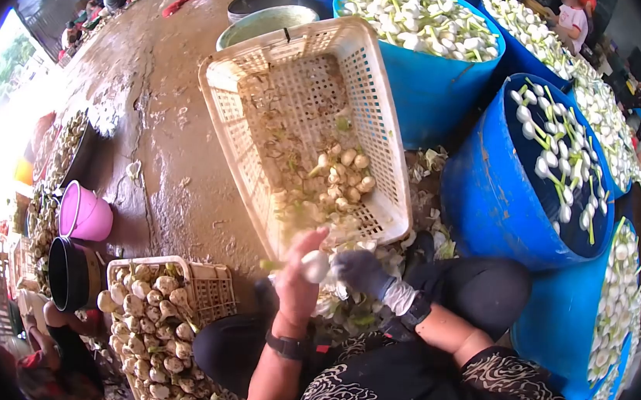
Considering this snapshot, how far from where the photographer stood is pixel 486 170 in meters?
0.463

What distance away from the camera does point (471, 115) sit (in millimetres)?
684

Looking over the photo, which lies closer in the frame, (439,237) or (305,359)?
(305,359)

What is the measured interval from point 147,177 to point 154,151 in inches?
5.22

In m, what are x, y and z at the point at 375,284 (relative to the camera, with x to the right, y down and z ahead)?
(0.092, 0.144, 0.377)

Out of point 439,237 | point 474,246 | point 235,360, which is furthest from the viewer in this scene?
point 439,237

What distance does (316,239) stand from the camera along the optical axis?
0.359 m

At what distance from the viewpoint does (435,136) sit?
81.0 cm

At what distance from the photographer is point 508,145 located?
368 mm

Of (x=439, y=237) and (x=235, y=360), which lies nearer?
(x=235, y=360)

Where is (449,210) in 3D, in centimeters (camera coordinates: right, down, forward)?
(42.4, 3.8, 70.1)

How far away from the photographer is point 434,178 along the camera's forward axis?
797mm

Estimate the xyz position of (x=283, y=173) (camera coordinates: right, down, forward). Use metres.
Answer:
(-0.114, -0.081, 0.720)

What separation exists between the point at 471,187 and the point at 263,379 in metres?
0.638

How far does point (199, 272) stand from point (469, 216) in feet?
2.484

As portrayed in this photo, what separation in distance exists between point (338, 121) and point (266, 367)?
646mm

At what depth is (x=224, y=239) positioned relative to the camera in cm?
77.7

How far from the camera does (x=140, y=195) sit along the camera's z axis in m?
0.815

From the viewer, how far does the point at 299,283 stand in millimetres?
326

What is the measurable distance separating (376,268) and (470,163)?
0.413 m

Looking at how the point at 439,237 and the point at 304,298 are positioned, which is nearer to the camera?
the point at 304,298

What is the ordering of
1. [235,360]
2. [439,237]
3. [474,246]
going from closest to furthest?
[235,360]
[474,246]
[439,237]

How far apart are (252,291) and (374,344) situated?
479 millimetres
